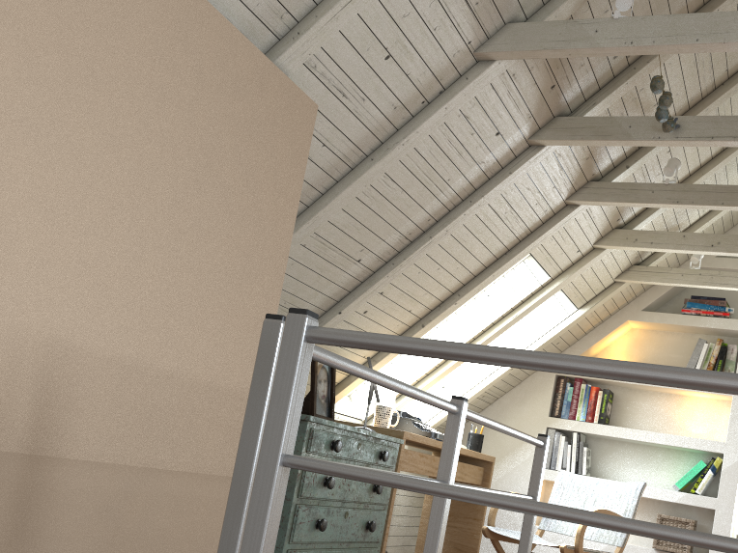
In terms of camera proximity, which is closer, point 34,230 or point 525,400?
point 34,230

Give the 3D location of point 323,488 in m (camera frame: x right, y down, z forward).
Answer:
(-0.16, 0.75, 2.96)

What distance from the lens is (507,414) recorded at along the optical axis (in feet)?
17.2

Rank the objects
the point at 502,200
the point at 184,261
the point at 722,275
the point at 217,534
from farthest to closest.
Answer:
the point at 722,275 > the point at 502,200 > the point at 217,534 > the point at 184,261

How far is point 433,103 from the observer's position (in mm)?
2666

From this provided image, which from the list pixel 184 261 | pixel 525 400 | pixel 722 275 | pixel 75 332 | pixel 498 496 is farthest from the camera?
pixel 525 400

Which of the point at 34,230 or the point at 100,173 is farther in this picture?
the point at 100,173

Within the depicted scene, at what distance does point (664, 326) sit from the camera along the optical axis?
5.07m

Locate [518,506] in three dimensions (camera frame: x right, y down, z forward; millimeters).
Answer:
(170, 260, 937)

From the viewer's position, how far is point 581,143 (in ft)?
9.99

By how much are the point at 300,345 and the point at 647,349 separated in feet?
14.7

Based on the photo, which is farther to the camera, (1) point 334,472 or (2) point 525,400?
(2) point 525,400

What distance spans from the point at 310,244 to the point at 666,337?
3050 mm

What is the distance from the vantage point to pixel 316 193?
2.73 metres

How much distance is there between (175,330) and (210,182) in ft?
1.12

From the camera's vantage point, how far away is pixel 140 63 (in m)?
1.75

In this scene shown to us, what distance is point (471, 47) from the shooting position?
2577mm

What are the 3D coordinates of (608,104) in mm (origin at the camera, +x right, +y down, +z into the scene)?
(857, -609, 3123)

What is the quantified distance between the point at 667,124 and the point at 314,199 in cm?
113

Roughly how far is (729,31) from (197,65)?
1362 millimetres

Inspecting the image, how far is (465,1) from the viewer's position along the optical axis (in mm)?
2418

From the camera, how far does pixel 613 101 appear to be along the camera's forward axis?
313 centimetres

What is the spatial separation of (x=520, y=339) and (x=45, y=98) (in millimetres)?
3645
